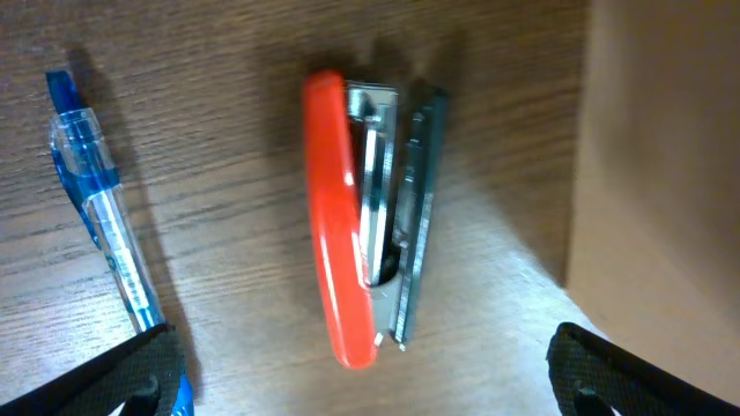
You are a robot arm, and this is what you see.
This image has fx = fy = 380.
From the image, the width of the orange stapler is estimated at 4 cm.
